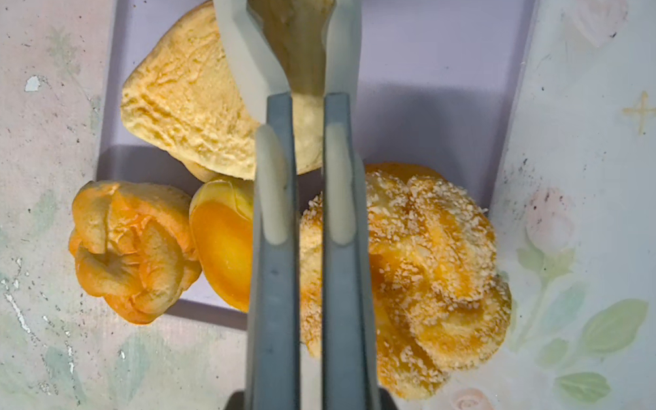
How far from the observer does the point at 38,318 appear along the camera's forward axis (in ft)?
1.087

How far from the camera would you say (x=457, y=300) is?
0.247 metres

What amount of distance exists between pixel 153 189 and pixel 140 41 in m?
0.098

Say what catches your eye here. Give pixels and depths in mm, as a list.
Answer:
- triangle (183, 103): 180 mm

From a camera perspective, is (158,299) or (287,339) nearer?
(287,339)

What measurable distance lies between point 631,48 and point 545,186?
10.1 centimetres

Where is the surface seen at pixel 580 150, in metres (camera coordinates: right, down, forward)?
(0.171, -0.036, 0.310)

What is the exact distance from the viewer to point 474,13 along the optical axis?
0.289 metres

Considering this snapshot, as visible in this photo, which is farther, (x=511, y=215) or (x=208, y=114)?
(x=511, y=215)

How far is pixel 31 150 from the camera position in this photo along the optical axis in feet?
1.007

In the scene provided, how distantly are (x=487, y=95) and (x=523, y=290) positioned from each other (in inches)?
5.17

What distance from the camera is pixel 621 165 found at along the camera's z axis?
1.023 ft

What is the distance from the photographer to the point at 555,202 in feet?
1.037

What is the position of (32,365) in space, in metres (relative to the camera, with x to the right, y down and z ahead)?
(-0.228, 0.113, 0.338)

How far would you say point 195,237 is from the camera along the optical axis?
27.0 centimetres

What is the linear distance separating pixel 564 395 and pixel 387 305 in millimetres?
169

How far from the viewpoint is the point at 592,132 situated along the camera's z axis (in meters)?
0.307

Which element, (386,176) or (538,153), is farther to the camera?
(538,153)
